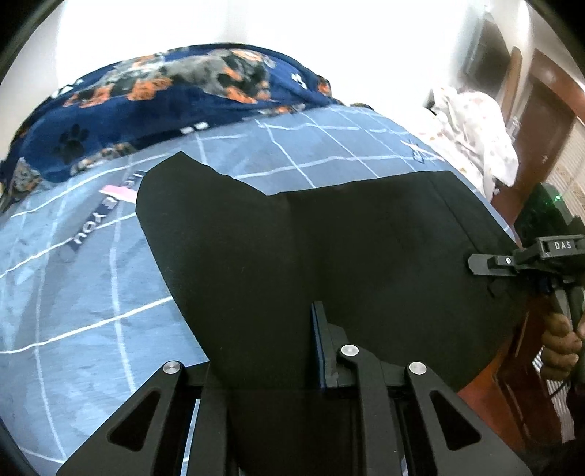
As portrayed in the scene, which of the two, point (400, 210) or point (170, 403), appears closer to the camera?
point (170, 403)

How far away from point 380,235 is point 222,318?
0.409ft

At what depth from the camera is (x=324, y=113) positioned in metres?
0.48

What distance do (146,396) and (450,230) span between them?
0.23 metres

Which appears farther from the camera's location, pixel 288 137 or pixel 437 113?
pixel 437 113

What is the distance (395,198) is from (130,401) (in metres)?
0.22

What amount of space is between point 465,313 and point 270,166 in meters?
0.28

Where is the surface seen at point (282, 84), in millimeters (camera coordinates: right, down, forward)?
(-23, -348, 386)

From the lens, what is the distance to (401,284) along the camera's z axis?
0.458 feet

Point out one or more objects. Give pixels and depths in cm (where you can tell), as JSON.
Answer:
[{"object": "blue bed sheet", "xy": [91, 293]}, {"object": "black pants", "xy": [311, 249], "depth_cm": 14.7}, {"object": "dark blue paw-print blanket", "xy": [165, 99], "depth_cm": 26.6}, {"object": "pink tag", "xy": [117, 192], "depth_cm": 22.4}, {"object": "white patterned cloth", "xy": [472, 128]}]

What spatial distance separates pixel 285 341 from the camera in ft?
0.34

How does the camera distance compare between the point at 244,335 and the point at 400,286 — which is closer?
the point at 244,335

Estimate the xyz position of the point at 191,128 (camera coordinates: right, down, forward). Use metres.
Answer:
(-0.181, -0.213, 0.330)

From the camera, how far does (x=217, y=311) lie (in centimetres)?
9.9

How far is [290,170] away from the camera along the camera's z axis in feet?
0.98

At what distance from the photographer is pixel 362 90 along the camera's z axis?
2.173 ft

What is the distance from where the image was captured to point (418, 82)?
72.0 cm

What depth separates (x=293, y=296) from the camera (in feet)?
0.39
